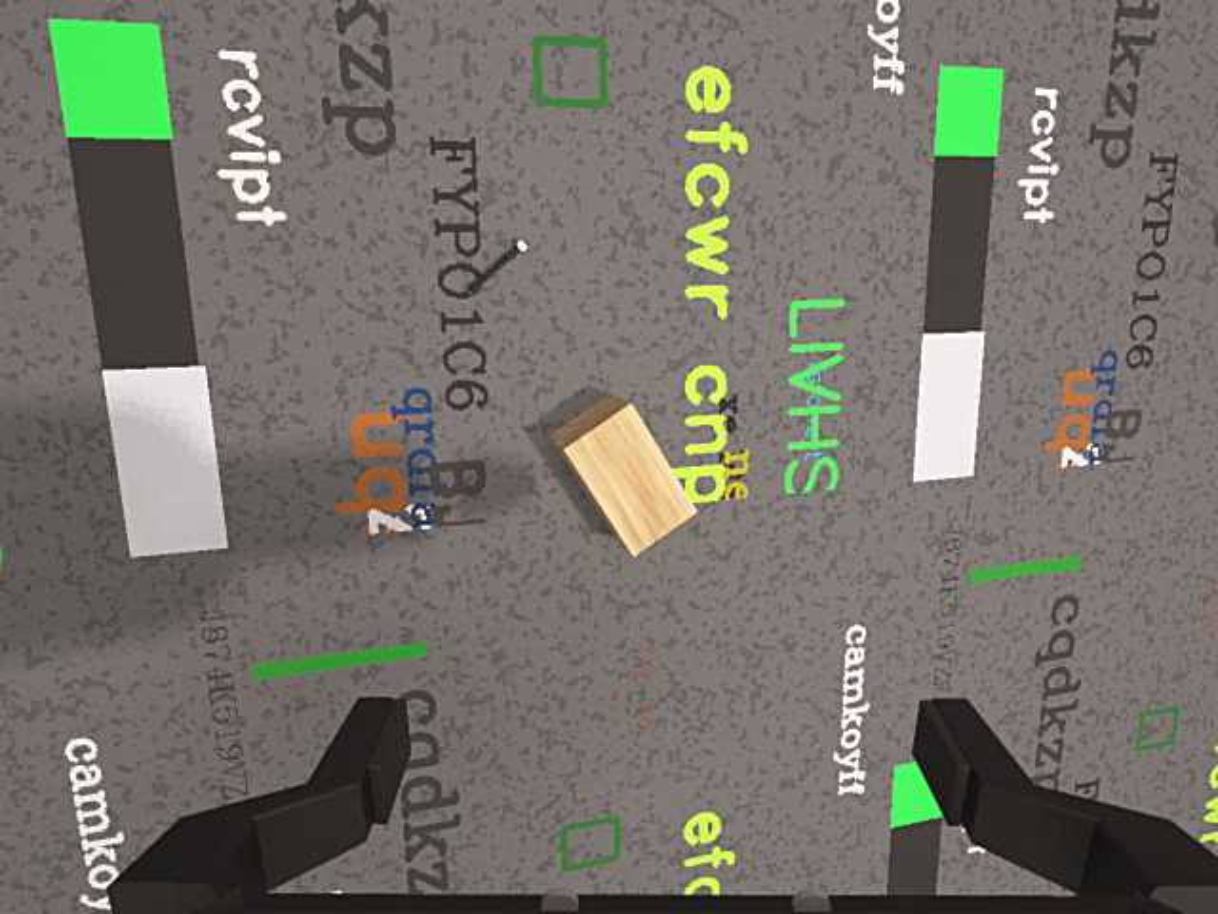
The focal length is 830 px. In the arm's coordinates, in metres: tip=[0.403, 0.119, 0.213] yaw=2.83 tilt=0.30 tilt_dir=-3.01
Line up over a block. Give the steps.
Block: pixel (623, 473)
Going straight down, the gripper lands at: (534, 527)
Offset right in the image ≈ 0.026 m
Offset up in the image ≈ 0.023 m
Image right, in the arm's axes = (cos(yaw), sin(yaw)) = (cos(2.83), sin(2.83)) = (-0.952, 0.307)
Image up, in the arm's axes = (-sin(yaw), cos(yaw)) = (-0.307, -0.952)
Move = offset right × image right + offset up × image up = 0.026 × (-0.952, 0.307) + 0.023 × (-0.307, -0.952) = (-0.032, -0.014) m
New position = tip + move = (0.403, 0.119) + (-0.032, -0.014) = (0.371, 0.105) m
Length of the move = √((-0.032)² + (-0.014)²) = 0.035 m
Lined up already (within 0.02 m)? 0.035 ≥ 0.02, so no
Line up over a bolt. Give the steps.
Bolt: pixel (499, 265)
Going straight down, the gripper lands at: (534, 527)
Offset right in the image ≈ -0.010 m
Offset up in the image ≈ 0.090 m
Image right, in the arm's axes = (cos(yaw), sin(yaw)) = (cos(2.83), sin(2.83)) = (-0.952, 0.307)
Image up, in the arm's axes = (-sin(yaw), cos(yaw)) = (-0.307, -0.952)
Move = offset right × image right + offset up × image up = -0.010 × (-0.952, 0.307) + 0.090 × (-0.307, -0.952) = (-0.018, -0.089) m
New position = tip + move = (0.403, 0.119) + (-0.018, -0.089) = (0.385, 0.030) m
Length of the move = √((-0.018)² + (-0.089)²) = 0.091 m
Lined up already (within 0.02 m)? 0.091 ≥ 0.02, so no
